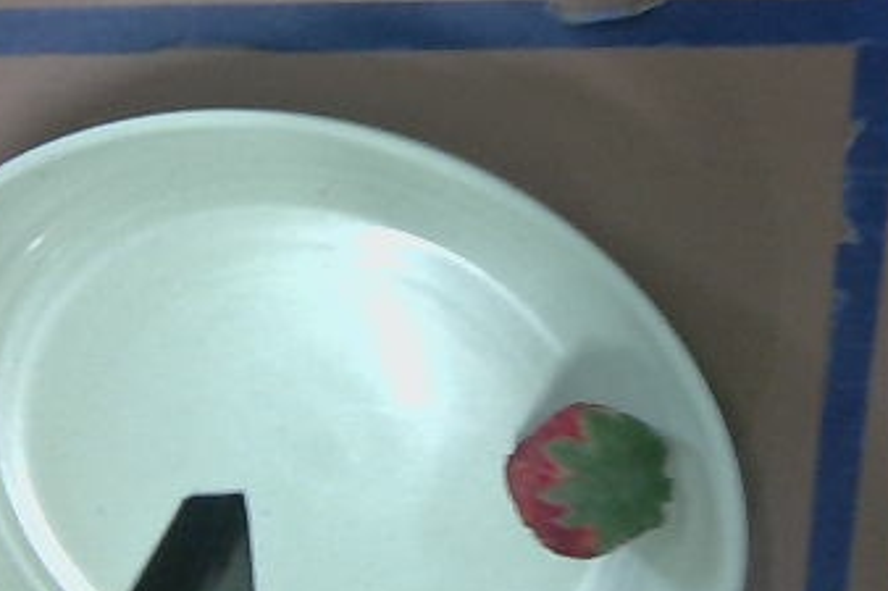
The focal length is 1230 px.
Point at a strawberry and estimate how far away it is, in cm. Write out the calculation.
Position in the image: (587, 476)
Endpoints: (522, 514), (661, 439)
Apparent size = sqrt((661 - 522)^2 + (514 - 439)^2) = 158 px
Physical size ≈ 3.3 cm
Depth = focal length * physical size / apparent size = 1230 * 3.3 / 158 = 25.7 cm
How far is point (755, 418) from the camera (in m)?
0.268
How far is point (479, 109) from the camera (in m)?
0.244
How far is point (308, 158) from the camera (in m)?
0.236
